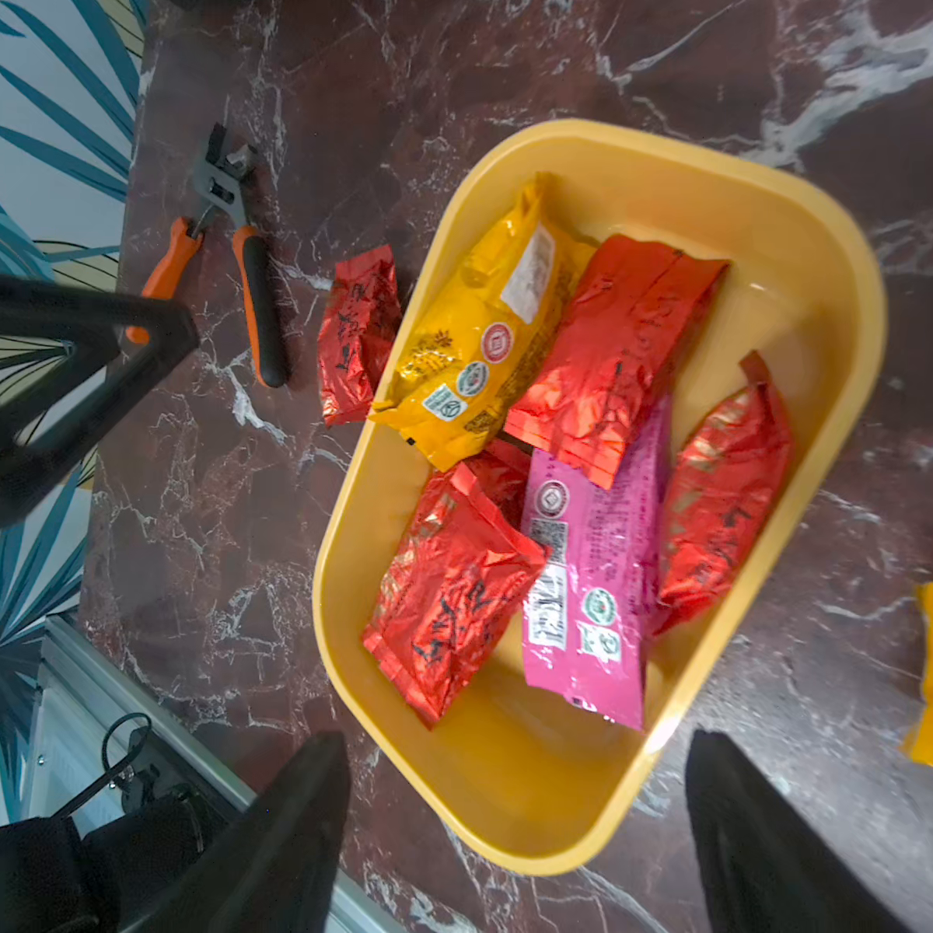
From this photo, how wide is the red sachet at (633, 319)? 4.8 centimetres
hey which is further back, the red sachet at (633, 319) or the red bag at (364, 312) The red bag
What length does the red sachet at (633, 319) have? 9.7 centimetres
